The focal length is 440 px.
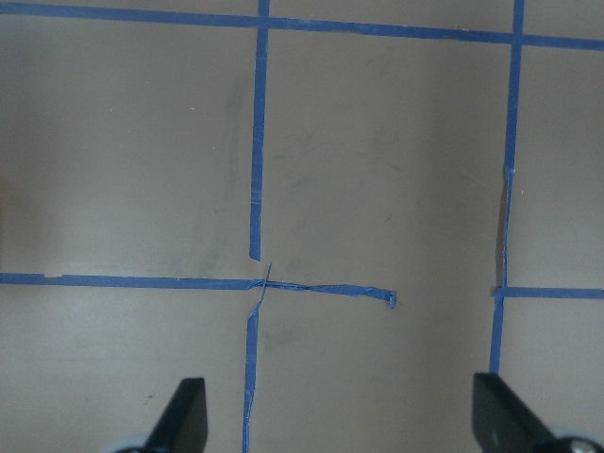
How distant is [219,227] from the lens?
39.9cm

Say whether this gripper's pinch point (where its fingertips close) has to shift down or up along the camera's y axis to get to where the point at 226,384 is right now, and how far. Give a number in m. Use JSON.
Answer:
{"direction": "down", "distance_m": 0.089}

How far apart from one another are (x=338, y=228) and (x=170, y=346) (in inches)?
7.47

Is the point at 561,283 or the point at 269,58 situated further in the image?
the point at 561,283

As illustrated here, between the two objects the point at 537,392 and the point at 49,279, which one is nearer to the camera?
the point at 49,279

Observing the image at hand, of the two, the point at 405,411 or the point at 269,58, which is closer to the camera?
the point at 269,58

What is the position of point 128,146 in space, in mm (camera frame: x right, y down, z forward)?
(-155, -72, 389)

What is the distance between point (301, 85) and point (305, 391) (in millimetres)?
284

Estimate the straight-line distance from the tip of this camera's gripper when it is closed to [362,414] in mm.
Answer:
291

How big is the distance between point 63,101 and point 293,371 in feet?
1.04

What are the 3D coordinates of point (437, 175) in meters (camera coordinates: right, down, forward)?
(0.125, -0.049, 0.408)

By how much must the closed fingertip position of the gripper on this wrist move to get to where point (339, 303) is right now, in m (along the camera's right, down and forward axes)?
(0.022, 0.013, 0.251)

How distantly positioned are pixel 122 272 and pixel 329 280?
0.19 meters

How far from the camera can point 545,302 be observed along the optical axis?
42.4 cm

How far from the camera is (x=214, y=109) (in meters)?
0.39

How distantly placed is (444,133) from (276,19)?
0.599 ft

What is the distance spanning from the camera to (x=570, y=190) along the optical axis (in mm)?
417

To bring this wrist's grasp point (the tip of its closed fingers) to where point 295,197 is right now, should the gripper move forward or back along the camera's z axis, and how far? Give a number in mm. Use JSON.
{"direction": "forward", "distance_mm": 241}

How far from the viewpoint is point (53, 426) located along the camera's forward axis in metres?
0.40

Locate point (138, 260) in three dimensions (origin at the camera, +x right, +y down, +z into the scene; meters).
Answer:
(-0.149, 0.029, 0.397)

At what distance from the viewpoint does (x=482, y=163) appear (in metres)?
0.41

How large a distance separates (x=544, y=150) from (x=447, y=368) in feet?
0.74

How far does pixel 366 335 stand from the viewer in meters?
0.41

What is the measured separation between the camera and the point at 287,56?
391 mm

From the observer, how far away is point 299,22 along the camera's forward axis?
38.9 centimetres
